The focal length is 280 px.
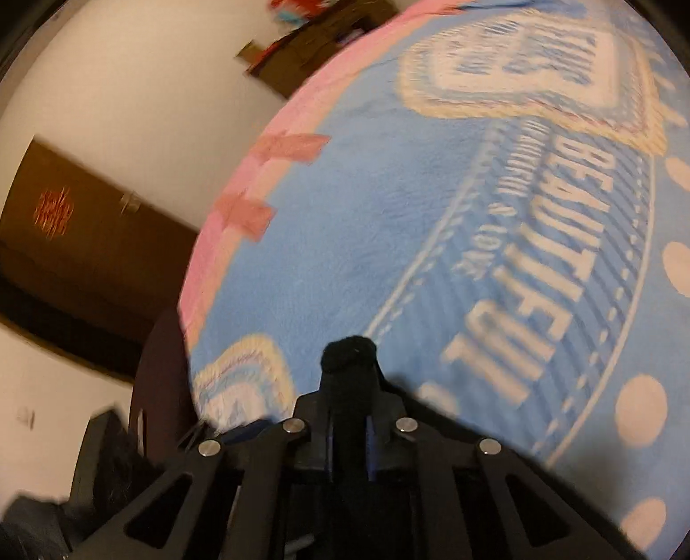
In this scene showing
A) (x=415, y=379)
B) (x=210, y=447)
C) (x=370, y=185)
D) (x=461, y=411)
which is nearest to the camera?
(x=210, y=447)

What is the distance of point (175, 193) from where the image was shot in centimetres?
165.3

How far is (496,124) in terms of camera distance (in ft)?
0.521

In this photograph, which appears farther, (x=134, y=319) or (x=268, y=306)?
(x=134, y=319)

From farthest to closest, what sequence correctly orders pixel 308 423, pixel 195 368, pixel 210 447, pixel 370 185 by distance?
pixel 195 368 → pixel 370 185 → pixel 308 423 → pixel 210 447

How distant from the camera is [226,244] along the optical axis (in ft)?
1.243

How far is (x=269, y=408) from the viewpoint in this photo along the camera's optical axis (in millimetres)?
198

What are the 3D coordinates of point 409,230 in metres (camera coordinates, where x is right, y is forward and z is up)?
(0.043, 0.176, 0.033)

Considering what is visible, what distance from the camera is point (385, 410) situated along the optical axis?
0.295 ft

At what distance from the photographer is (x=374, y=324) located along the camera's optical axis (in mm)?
164

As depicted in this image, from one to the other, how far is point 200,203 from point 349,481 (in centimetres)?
214.1

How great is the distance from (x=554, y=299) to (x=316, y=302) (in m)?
0.161

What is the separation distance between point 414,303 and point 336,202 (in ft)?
0.441

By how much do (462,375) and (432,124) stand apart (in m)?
0.206

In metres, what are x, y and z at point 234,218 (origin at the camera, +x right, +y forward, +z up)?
(-0.169, 0.391, 0.096)

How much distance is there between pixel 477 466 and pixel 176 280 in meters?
2.101

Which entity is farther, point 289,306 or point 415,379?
point 289,306

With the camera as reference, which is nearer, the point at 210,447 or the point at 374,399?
the point at 210,447

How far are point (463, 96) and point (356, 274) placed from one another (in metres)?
0.196

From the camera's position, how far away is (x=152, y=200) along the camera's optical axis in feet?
5.125

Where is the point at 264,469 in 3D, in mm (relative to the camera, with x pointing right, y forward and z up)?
(-22, 58, -51)

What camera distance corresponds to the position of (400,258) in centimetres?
17.1

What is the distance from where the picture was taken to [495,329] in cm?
11.3
